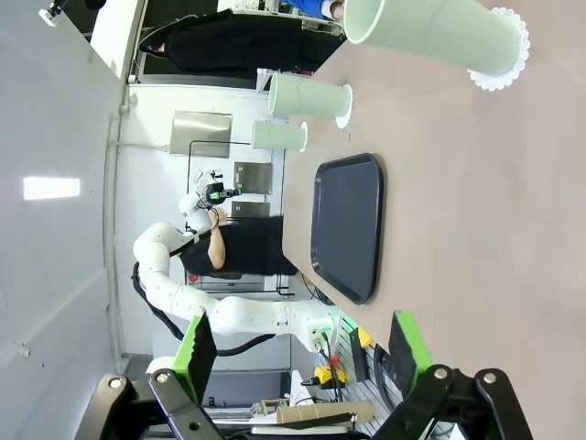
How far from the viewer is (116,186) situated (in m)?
3.859

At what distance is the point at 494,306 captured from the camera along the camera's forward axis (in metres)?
0.283

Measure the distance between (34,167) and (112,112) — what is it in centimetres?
169.4

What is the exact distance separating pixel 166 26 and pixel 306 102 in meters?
2.019

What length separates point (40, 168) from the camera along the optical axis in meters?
2.106

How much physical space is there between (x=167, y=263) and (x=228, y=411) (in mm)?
4483

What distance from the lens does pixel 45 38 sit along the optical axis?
1718 mm

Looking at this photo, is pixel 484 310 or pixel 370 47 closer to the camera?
pixel 484 310

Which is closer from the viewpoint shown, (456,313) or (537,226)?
(537,226)

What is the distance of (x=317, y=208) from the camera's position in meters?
0.820

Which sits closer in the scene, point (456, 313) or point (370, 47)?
point (456, 313)

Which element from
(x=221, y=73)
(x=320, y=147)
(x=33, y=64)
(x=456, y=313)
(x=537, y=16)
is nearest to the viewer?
(x=537, y=16)

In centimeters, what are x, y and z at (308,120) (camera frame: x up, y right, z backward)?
(32.6, 3.5, -94.9)

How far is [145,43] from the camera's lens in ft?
6.603

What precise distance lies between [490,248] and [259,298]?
4361 mm

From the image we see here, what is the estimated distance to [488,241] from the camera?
0.979 ft

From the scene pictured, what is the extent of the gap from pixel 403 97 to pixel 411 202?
6.34 inches

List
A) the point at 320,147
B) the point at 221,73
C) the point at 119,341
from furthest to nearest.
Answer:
the point at 119,341, the point at 221,73, the point at 320,147

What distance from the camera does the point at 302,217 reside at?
3.205 feet

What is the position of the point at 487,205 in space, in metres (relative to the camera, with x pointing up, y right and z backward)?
(0.025, 0.195, -0.301)

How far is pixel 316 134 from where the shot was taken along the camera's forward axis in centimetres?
86.7

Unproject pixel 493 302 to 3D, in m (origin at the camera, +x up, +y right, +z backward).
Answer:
(-0.071, 0.197, -0.286)

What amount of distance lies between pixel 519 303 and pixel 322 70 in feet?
2.513
